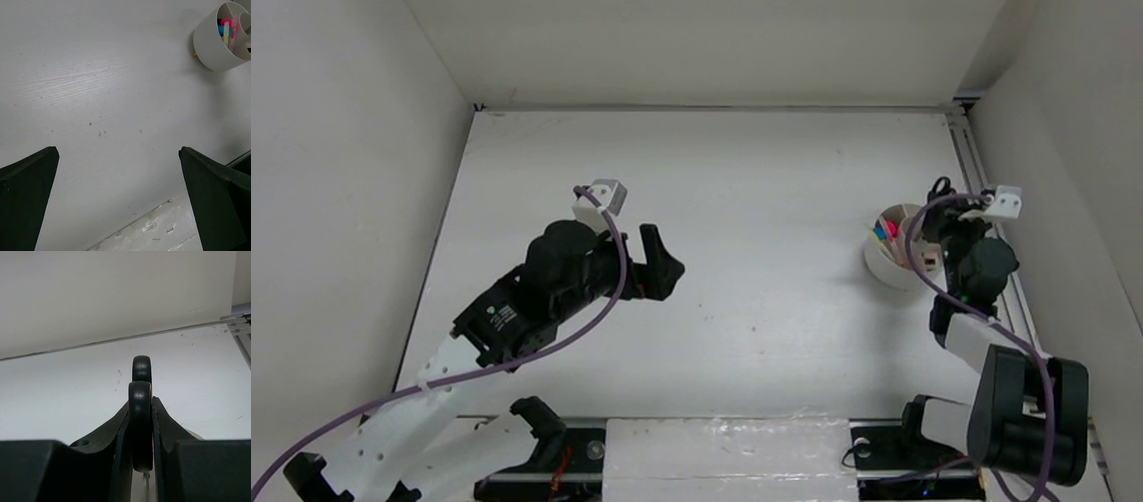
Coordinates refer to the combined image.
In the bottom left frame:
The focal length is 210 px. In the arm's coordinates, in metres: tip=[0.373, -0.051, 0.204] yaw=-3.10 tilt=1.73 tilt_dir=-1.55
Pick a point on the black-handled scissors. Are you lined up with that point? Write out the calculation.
Black-handled scissors: pixel (141, 370)
Going straight down, the gripper lands at: (175, 497)
Offset right in the picture ≈ 0.007 m, after correcting for the viewing angle (in raw pixels, the point is left of the landing spot)
Offset up in the picture ≈ -0.012 m, after correcting for the viewing angle (in raw pixels, the point is above the landing spot)
Picture right, in the arm's axes = (cos(yaw), sin(yaw)) = (cos(-3.10), sin(-3.10)) = (-0.999, -0.042)
Picture up, in the arm's axes = (-sin(yaw), cos(yaw)) = (0.042, -0.999)
Move = offset right × picture right + offset up × picture up = 0.007 × (-0.999, -0.042) + (-0.012) × (0.042, -0.999) = (-0.007, 0.012) m
Goal = tip + move = (0.373, -0.051) + (-0.007, 0.012) = (0.366, -0.039) m
Distance to move = √((-0.007)² + 0.012²) = 0.014 m
Lined up (within 0.02 m)? 0.014 < 0.02, so yes
